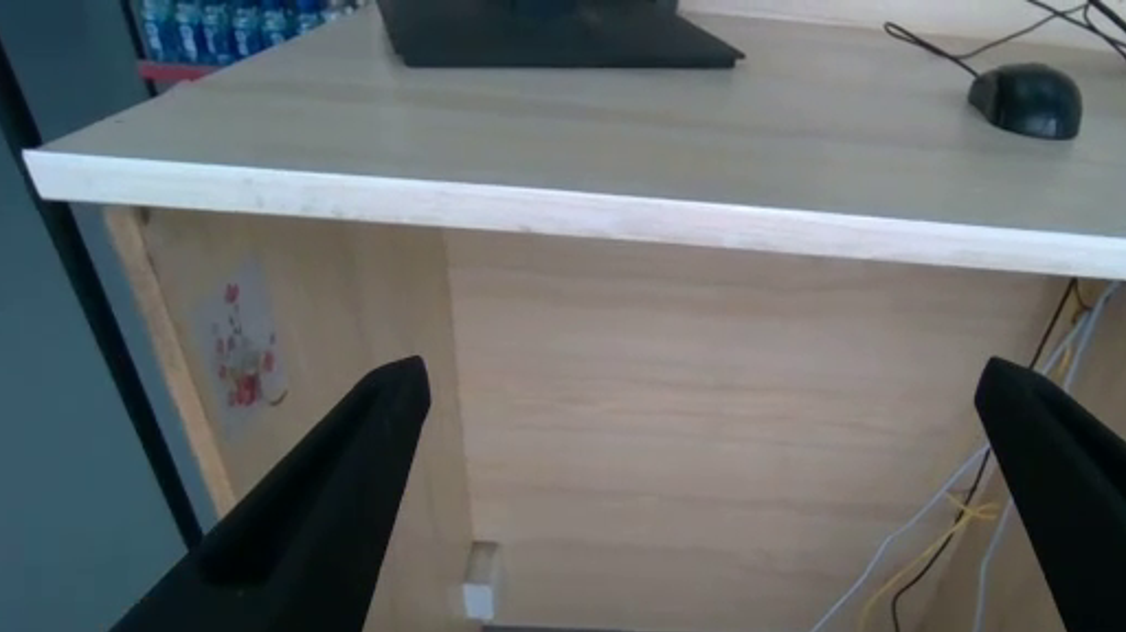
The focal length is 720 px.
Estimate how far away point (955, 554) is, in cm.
107.6
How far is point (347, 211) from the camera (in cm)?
25.9
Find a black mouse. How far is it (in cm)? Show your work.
Location: (1023, 95)
Edge pixels: (969, 102), (1081, 102)
Apparent size = 1081 − 969 = 112 px
Physical size ≈ 6.3 cm
Distance from the camera = focal length × physical size ÷ apparent size = 720 × 6.3 ÷ 112 = 40.5 cm
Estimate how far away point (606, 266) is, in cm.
79.6
